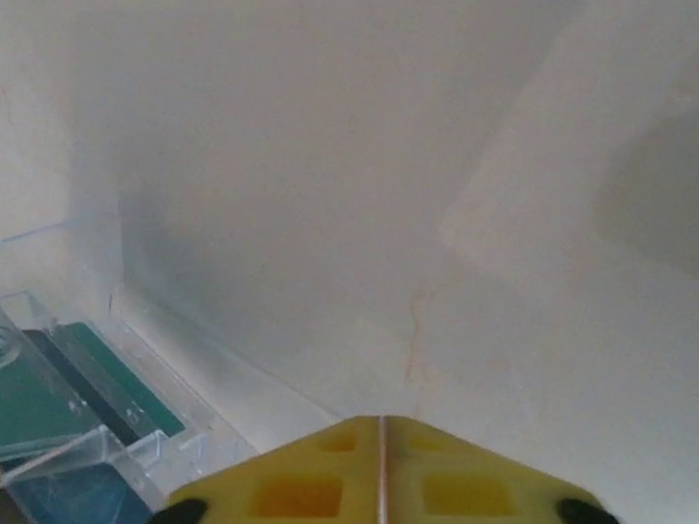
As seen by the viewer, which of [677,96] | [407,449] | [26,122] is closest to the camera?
[407,449]

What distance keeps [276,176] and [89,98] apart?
0.386 feet

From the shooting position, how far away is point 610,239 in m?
0.12

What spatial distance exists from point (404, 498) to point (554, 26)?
0.322 ft

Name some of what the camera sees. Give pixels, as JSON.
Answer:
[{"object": "clear plastic rack", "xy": [145, 448]}]

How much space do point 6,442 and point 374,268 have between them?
129 mm

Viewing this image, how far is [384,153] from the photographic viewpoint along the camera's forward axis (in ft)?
0.49

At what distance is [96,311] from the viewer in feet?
1.08

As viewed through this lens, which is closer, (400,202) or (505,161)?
(505,161)

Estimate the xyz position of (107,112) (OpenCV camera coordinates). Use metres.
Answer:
(-0.106, -0.065, 0.236)

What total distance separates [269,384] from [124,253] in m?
0.11

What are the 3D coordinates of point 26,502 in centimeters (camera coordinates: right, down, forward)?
(-9.2, 6.9, 15.8)

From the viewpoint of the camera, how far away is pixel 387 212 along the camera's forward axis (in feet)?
0.52

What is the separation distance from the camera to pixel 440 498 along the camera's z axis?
0.07 meters

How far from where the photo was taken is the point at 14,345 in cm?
21.8

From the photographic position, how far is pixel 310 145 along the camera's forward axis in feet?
0.55

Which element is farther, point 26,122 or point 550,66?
point 26,122

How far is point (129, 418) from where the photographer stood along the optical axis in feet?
0.73
